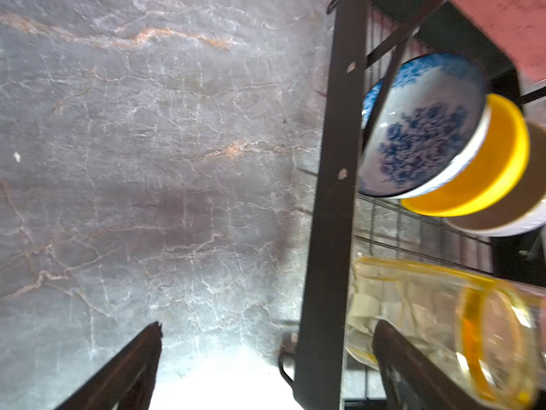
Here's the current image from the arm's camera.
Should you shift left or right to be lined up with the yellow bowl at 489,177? right
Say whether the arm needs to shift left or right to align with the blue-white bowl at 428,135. My answer: right.
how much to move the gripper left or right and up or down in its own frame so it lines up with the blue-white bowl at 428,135 Move 152 mm to the right and 44 mm up.
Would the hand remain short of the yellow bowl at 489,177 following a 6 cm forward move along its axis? Yes
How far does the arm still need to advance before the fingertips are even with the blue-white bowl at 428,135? That'd be 155 mm.
